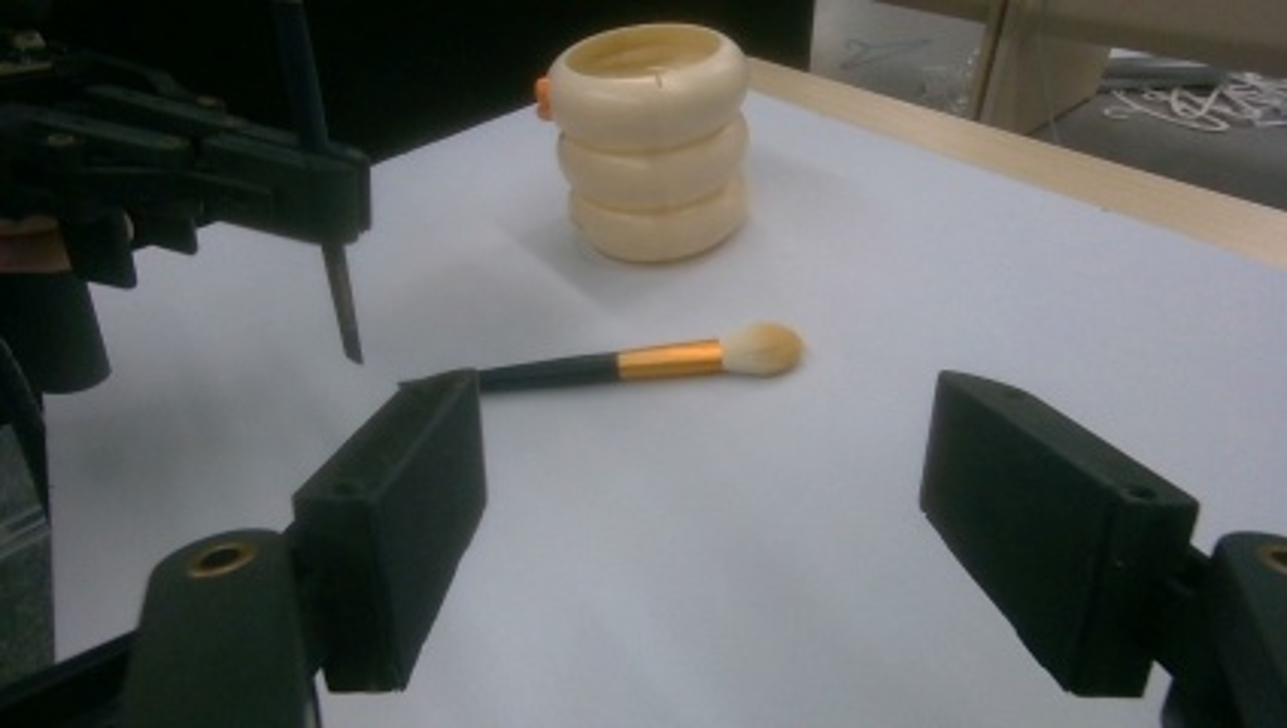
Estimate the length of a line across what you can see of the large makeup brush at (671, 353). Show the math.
Real size ~ 12.1 cm
Endpoints: (531, 362), (804, 346)
Apparent size = sqrt((804 - 531)**2 + (362 - 346)**2) = 273 px
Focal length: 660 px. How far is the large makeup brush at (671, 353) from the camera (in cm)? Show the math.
Distance = focal length * real size / apparent size = 660 * 12.1 / 273 = 29.3 cm
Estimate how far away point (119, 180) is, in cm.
16.8
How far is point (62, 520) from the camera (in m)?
0.27
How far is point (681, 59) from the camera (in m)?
0.36
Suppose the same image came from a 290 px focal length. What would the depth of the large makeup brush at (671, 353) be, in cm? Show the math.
Distance = focal length * real size / apparent size = 290 * 12.1 / 273 = 12.9 cm
